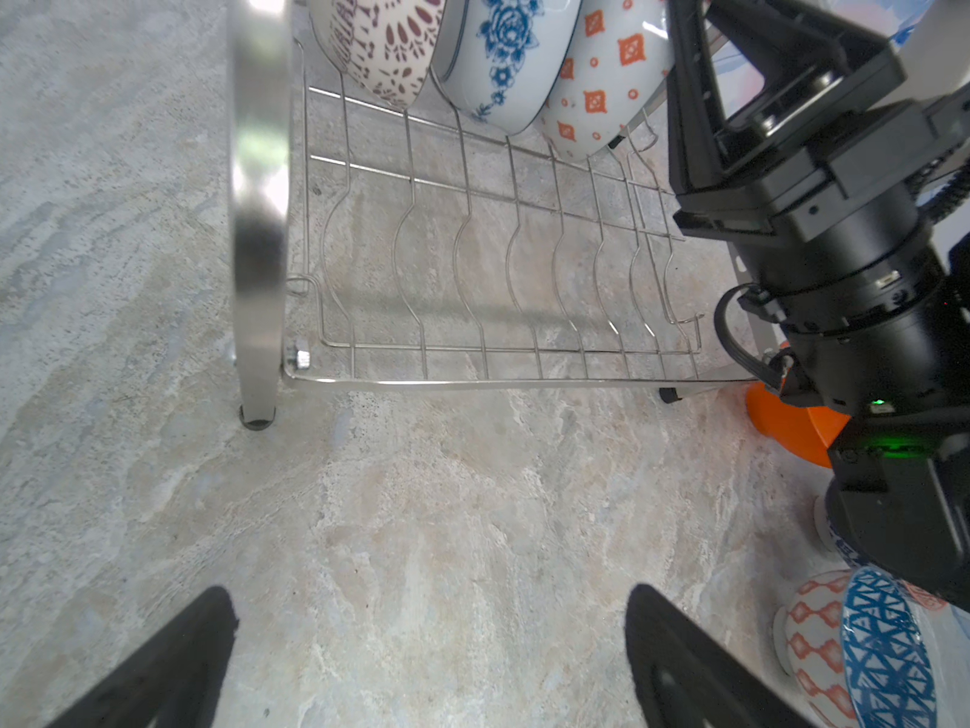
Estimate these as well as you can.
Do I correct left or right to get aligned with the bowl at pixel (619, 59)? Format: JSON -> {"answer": "right"}
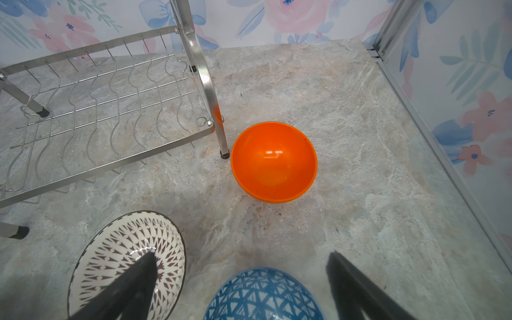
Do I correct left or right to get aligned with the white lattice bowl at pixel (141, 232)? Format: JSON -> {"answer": "left"}
